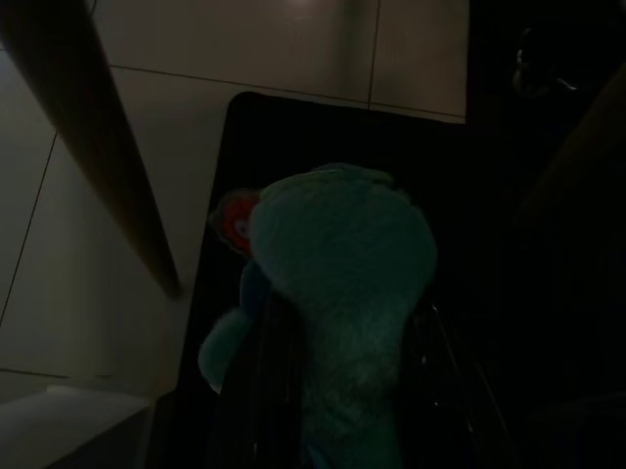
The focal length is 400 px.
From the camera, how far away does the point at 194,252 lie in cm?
70.4

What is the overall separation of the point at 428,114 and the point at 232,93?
1.311 ft

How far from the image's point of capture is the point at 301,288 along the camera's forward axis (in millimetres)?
86

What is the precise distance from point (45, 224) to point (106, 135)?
0.581m

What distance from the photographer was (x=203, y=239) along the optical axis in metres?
0.702

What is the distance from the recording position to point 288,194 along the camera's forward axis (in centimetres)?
9.5

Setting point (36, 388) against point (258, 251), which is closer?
point (258, 251)

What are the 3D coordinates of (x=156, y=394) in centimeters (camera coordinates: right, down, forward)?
(-24.8, 25.0, 61.1)

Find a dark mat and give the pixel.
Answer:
(314, 137)

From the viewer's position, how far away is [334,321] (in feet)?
0.268

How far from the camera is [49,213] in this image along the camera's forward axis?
2.392 feet

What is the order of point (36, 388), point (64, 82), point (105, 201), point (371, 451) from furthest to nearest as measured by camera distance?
1. point (36, 388)
2. point (105, 201)
3. point (64, 82)
4. point (371, 451)

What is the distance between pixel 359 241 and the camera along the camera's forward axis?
0.279 ft

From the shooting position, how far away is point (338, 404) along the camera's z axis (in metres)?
0.080

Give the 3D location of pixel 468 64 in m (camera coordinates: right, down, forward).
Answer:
(0.317, -0.352, 0.839)

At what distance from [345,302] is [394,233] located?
0.019 metres

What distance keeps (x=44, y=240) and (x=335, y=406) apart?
0.802 m

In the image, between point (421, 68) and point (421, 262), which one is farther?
point (421, 68)
